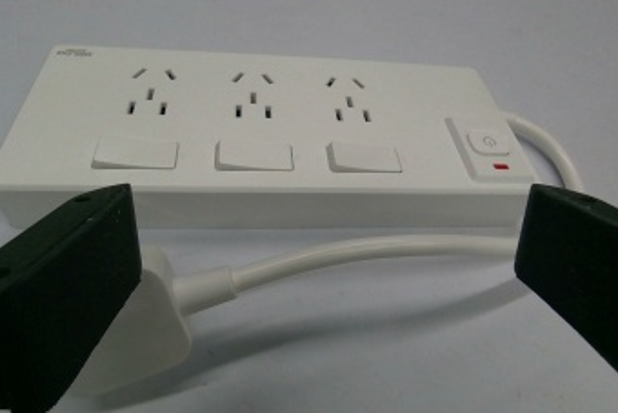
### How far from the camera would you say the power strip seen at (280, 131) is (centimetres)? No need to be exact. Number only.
17

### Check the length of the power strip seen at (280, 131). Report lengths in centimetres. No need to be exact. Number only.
25

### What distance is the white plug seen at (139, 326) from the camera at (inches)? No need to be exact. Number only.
4

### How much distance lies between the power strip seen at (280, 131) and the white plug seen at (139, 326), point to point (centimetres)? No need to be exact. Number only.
9

